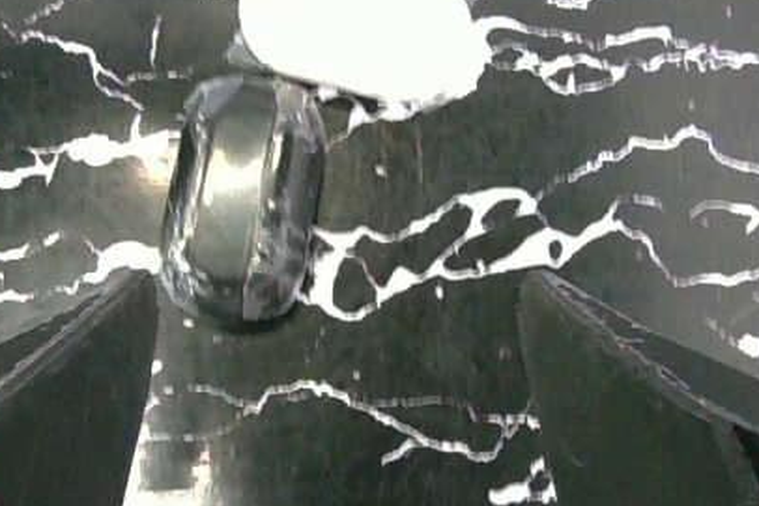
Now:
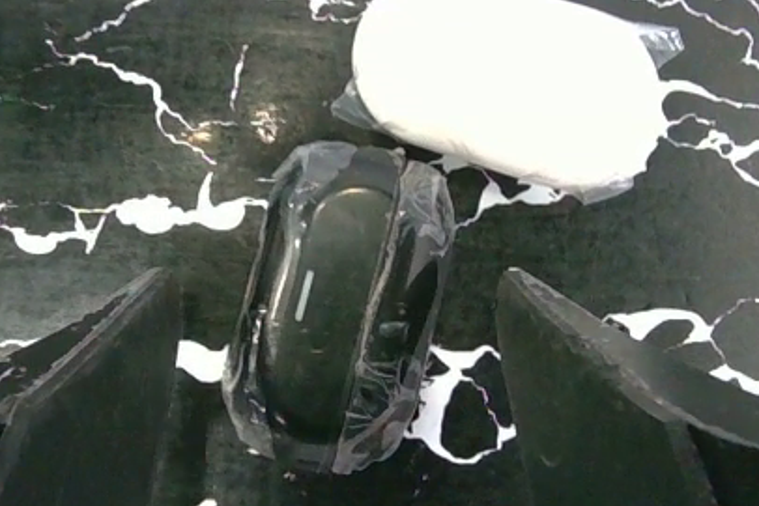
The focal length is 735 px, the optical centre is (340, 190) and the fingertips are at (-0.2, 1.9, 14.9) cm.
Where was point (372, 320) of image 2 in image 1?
[263, 201]
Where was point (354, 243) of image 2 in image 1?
[245, 147]
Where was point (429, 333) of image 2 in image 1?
[309, 212]
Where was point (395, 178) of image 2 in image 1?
[273, 98]
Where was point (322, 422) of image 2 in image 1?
[231, 277]
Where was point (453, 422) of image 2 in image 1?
[341, 289]
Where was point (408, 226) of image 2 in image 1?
[285, 131]
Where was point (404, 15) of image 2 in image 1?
out of view
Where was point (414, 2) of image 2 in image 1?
out of view
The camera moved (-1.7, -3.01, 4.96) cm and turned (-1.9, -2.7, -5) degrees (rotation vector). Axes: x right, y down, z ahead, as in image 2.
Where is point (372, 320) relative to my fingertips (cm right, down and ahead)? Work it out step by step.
Same point in image 1: (263, 201)
Lens distortion: small
Without the rotation = (263, 201) rotated by (1.9, 2.7, 5) degrees = (298, 171)
Disparity in y = 171 - 320 = -149 px
Pixels from centre = 171 - 190 = -19 px
Depth = (focal length · move down - pixels from centre · move ahead) / disparity = (735 · (-3.01) - (-19) · 4.96) / (-149) = (-2212.35 - (-94.24)) / (-149) = -2118.11 / (-149) = 14.2 cm
Right of the camera = (x - centre x) · depth / focal length = (372 - 340) · 14.2 / 735 = 0.6 cm
Down from the camera = (y - centre y) · depth / focal length = (320 - 190) · 14.2 / 735 = 2.5 cm
Offset = (right, down, depth) - fingertips = (0.6, 2.5, 14.2) - (-0.2, 1.9, 14.9) = (0.8, 0.6, -0.7) cm
Would the fingertips close on that exact spot? yes
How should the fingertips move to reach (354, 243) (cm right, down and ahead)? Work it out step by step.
Same point in image 1: (245, 147)
Lens distortion: small
Without the rotation = (245, 147) rotated by (1.9, 2.7, 5) degrees = (285, 116)
Disparity in y = 116 - 243 = -127 px
Pixels from centre = 116 - 190 = -74 px
Depth = (focal length · move down - pixels from centre · move ahead) / disparity = (735 · (-3.01) - (-74) · 4.96) / (-127) = (-2212.35 - (-367.04)) / (-127) = -1845.31 / (-127) = 14.5 cm
Right of the camera = (x - centre x) · depth / focal length = (354 - 340) · 14.5 / 735 = 0.3 cm
Down from the camera = (y - centre y) · depth / focal length = (243 - 190) · 14.5 / 735 = 1.0 cm
Offset = (right, down, depth) - fingertips = (0.3, 1.0, 14.5) - (-0.2, 1.9, 14.9) = (0.5, -0.9, -0.4) cm
Would the fingertips close on that exact spot? yes
